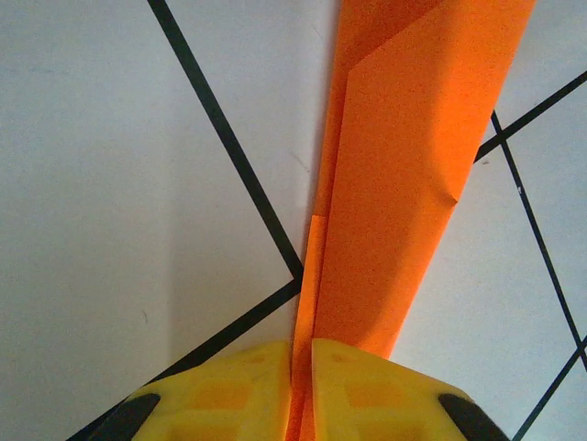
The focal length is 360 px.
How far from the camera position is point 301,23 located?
10.1 cm

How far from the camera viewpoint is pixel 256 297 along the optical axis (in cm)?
9.1

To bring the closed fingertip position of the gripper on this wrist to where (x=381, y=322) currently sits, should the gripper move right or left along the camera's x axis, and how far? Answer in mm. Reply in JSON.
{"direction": "right", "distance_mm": 25}

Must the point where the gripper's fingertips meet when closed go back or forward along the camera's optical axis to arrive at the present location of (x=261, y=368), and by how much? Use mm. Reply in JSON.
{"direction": "back", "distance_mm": 20}

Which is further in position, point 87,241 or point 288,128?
point 288,128

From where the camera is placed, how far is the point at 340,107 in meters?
0.103

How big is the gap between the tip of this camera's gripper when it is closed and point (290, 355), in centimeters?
0.2

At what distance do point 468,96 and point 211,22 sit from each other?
8.2 centimetres

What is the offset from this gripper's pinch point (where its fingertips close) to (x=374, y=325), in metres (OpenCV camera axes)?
(0.022, -0.005, 0.011)

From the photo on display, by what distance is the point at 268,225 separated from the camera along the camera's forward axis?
0.094 meters

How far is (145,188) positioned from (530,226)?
144 mm

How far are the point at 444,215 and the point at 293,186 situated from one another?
0.177 feet

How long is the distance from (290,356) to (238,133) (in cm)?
5.8

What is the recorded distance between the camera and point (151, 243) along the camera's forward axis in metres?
0.081

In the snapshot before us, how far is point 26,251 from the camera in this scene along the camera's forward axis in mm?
70

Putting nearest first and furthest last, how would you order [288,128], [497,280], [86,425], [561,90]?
1. [86,425]
2. [288,128]
3. [497,280]
4. [561,90]

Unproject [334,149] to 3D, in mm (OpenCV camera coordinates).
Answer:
(12, -21, 102)

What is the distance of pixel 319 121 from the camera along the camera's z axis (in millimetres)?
102

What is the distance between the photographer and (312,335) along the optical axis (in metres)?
0.097

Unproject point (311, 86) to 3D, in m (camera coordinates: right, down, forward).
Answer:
(0.005, -0.038, 0.101)

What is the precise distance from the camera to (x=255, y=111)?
9.3 centimetres

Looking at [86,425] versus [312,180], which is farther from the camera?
[312,180]

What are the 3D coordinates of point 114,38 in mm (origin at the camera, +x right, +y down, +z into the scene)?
(-39, -41, 79)

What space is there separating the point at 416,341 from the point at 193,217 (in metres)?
0.080

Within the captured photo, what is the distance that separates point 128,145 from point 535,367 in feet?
0.537

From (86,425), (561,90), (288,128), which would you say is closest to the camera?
(86,425)
